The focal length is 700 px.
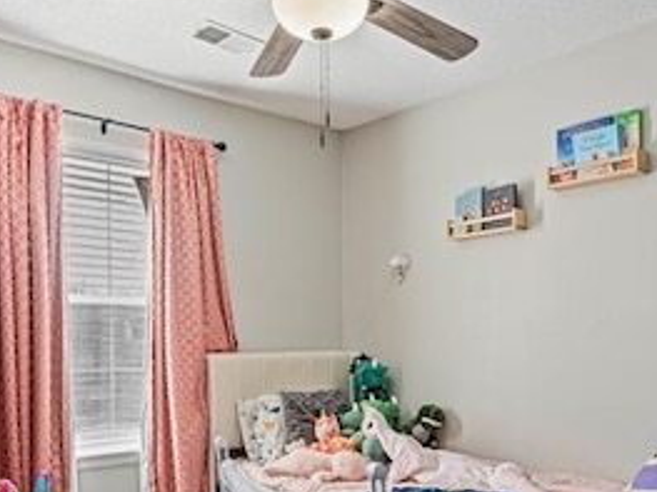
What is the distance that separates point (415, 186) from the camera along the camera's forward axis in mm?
4296

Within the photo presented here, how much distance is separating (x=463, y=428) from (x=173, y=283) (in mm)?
1801

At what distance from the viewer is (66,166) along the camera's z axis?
385 centimetres

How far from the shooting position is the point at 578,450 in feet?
10.6

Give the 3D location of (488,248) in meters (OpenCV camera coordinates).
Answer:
(0.90, 0.02, 3.81)

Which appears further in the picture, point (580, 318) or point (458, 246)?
point (458, 246)

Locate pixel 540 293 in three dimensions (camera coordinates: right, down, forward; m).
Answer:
(1.11, 0.25, 3.50)

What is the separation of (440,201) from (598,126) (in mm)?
1093

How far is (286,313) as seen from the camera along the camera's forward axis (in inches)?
176

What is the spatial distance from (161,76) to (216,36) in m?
0.68

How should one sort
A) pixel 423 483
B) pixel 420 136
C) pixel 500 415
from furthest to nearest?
pixel 420 136
pixel 500 415
pixel 423 483

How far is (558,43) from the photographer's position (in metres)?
3.40

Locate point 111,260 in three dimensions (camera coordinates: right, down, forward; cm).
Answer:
(-113, 11, 394)

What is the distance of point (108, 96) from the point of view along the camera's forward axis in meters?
3.96

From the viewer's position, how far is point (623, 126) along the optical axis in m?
3.17

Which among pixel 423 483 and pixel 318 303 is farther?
pixel 318 303

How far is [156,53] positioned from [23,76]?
625mm

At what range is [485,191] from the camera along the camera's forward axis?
3785 millimetres

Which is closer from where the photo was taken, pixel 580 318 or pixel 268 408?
pixel 580 318

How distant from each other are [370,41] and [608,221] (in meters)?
1.41

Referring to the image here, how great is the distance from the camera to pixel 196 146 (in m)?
4.14

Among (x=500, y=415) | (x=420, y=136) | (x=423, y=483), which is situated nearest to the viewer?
(x=423, y=483)

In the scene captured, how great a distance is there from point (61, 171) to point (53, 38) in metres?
0.61
